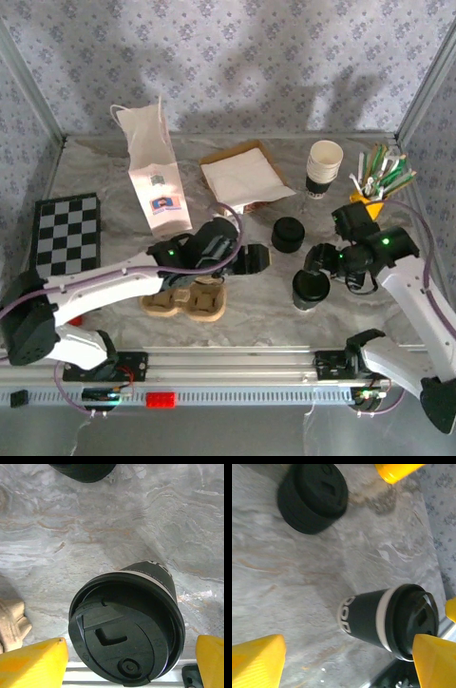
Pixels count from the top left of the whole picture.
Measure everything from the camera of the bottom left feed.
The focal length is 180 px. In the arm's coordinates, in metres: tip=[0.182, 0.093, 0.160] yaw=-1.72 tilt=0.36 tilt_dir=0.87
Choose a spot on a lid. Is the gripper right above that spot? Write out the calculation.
Lid: pixel (124, 636)
Going straight down, the gripper lands at: (140, 627)
Gap right in the image: about -0.013 m
Gap up in the image: about -0.011 m
Image right, in the arm's axes = (cos(yaw), sin(yaw)) = (cos(-1.72), sin(-1.72)) = (-0.149, -0.989)
Image up, in the arm's axes = (-sin(yaw), cos(yaw)) = (0.989, -0.149)
Move = gap right * image right + gap up * image up = -0.013 * (-0.149, -0.989) + (-0.011) * (0.989, -0.149) = (-0.009, 0.014) m
Goal = tip + move = (0.182, 0.093) + (-0.009, 0.014) = (0.173, 0.107) m
Distance to move = sqrt((-0.009)^2 + 0.014^2) = 0.017 m
Lined up (within 0.02 m)? 0.017 < 0.02, so yes
